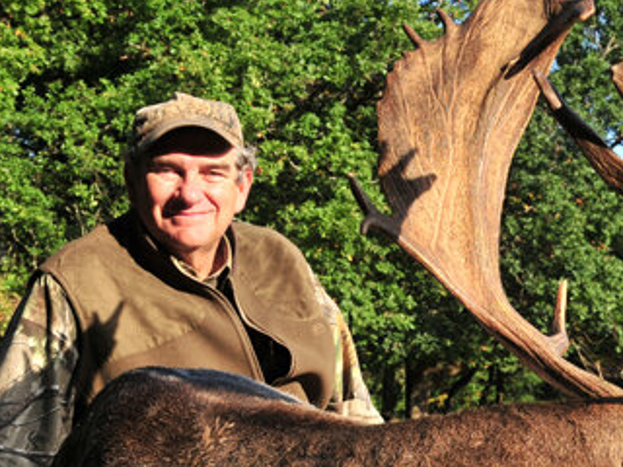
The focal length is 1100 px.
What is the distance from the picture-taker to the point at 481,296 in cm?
314

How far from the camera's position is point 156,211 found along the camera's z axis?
3960 millimetres

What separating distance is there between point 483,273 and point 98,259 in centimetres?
143

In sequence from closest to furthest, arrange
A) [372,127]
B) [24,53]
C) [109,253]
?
[109,253], [24,53], [372,127]

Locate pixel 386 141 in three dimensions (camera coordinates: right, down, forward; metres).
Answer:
(0.23, -0.29, 3.38)

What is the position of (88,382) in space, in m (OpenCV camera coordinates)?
(-0.75, 0.50, 3.75)

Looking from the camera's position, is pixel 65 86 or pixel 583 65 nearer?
pixel 65 86

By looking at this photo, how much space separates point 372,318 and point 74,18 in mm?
6617

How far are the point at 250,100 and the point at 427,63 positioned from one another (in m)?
12.2

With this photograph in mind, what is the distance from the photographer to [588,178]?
67.1 feet

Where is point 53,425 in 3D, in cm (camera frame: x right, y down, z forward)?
(-85, 63, 366)

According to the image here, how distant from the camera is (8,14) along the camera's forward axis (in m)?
16.5

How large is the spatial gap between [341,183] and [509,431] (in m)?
14.4

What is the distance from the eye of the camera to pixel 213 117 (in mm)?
4074

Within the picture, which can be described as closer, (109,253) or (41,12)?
(109,253)

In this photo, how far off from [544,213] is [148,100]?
305 inches

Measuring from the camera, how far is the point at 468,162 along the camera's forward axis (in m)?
3.32

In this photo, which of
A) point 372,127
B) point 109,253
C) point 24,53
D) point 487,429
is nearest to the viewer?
point 487,429

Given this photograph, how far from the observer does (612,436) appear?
2.34 metres

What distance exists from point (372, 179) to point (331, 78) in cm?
192

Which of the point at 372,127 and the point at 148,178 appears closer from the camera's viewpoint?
the point at 148,178

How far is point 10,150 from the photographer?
15723 millimetres

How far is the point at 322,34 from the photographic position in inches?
688
